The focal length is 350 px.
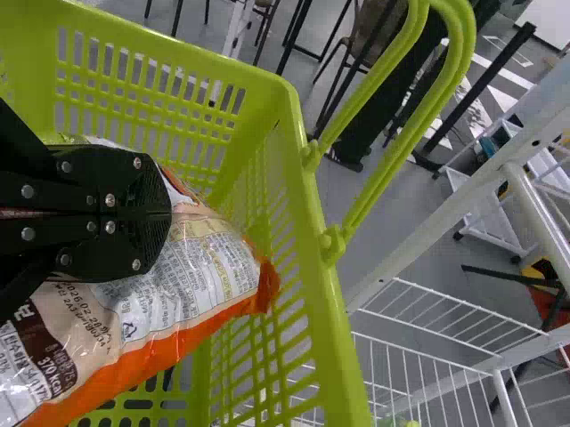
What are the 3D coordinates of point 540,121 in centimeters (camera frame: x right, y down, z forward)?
(17.4, -6.3, 24.1)

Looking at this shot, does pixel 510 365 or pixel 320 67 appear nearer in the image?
pixel 510 365

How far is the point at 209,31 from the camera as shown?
2.18m

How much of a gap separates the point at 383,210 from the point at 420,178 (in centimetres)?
53.6

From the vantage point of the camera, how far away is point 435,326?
1435mm

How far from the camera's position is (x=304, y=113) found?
198.9cm

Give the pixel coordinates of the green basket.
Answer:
(294, 132)

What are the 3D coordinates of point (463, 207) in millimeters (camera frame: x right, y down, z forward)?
(146, -3, 292)

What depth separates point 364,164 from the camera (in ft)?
6.46

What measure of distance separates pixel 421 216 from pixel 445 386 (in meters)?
1.44

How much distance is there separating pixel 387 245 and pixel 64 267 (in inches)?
63.59

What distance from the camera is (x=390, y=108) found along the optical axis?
65.66 inches

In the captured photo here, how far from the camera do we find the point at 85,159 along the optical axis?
120 millimetres

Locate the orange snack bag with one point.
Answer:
(186, 285)

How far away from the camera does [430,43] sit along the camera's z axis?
4.916 ft

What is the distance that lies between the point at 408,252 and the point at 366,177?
1592mm

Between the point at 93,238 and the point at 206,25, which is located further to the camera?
the point at 206,25

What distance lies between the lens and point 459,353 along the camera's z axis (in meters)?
1.40
